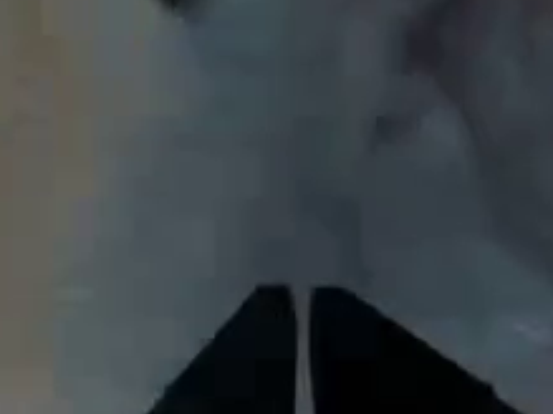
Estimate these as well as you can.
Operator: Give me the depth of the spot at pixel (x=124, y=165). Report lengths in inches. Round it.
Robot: Approximately 10 in
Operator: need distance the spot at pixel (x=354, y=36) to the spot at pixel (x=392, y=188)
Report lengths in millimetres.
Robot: Approximately 49 mm
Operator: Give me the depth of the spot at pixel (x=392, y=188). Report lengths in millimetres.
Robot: Approximately 257 mm
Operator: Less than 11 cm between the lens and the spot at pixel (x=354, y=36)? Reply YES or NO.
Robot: NO
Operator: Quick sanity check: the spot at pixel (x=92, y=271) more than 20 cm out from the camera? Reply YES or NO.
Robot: YES
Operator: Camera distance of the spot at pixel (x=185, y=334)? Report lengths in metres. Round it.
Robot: Approximately 0.25 m
